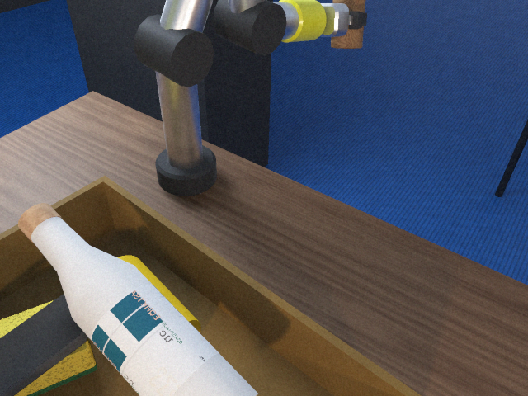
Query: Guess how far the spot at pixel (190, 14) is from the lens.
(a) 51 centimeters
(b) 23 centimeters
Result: a
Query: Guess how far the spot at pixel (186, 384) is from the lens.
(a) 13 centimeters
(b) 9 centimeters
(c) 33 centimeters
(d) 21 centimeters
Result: c
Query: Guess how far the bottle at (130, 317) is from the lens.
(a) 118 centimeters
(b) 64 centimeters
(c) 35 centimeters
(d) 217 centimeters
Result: c
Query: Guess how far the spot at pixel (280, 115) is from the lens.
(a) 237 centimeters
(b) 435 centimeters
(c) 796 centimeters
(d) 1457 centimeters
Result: a
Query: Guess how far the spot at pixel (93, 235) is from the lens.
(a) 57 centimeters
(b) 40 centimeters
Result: a
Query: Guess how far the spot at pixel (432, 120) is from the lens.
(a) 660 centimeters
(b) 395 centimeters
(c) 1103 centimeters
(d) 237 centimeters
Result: d
